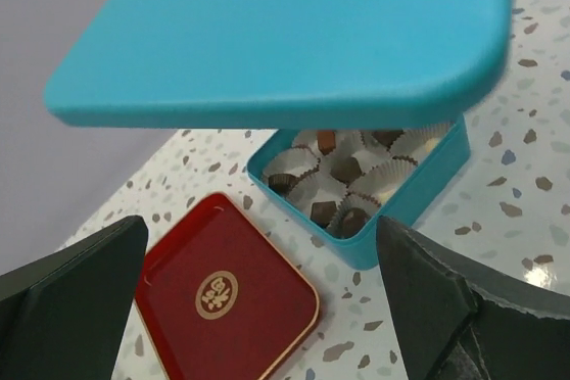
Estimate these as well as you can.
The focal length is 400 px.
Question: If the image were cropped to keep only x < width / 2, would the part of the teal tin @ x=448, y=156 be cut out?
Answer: Yes.

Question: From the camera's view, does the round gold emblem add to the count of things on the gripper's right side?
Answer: No.

